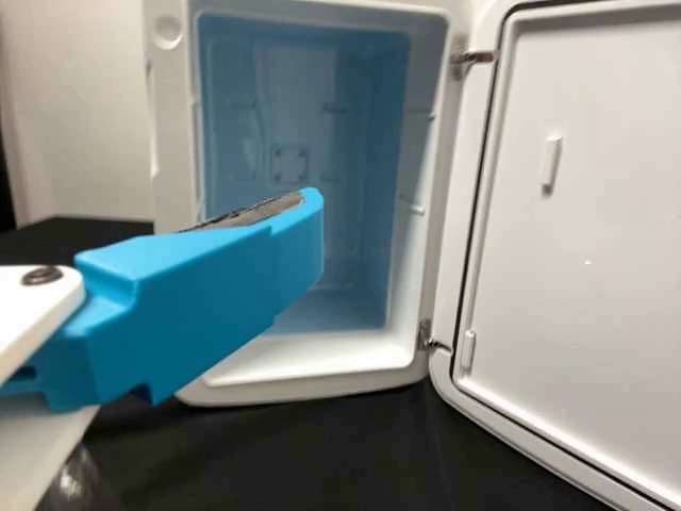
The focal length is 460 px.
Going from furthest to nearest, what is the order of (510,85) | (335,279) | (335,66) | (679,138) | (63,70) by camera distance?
(63,70)
(335,279)
(335,66)
(510,85)
(679,138)

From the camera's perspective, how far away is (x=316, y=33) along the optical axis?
1.761ft

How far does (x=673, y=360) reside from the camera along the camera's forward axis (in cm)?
29.9

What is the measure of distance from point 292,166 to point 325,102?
8.8cm

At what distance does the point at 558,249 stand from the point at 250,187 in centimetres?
37.4

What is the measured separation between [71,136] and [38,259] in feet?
1.353

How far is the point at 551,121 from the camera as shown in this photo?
0.340 m

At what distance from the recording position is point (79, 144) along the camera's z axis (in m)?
1.112

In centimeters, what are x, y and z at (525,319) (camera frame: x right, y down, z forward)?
(15.3, 5.2, 37.8)

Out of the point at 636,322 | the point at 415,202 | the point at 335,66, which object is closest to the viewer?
the point at 636,322

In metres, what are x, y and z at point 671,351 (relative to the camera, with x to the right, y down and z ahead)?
(0.214, 0.061, 0.299)

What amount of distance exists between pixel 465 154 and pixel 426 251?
0.096 metres

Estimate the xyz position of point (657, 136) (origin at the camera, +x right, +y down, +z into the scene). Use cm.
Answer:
(19.8, -7.4, 29.0)

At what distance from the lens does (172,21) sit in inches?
13.05

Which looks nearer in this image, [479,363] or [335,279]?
[479,363]

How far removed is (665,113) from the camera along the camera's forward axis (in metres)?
0.285

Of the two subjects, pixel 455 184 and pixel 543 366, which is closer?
pixel 543 366

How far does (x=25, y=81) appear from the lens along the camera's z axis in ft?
3.572

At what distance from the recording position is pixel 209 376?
0.441 metres

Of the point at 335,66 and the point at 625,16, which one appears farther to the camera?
the point at 335,66

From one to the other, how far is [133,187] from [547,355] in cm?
102.6

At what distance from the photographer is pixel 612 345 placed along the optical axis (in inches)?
12.87

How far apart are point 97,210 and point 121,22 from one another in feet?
1.430
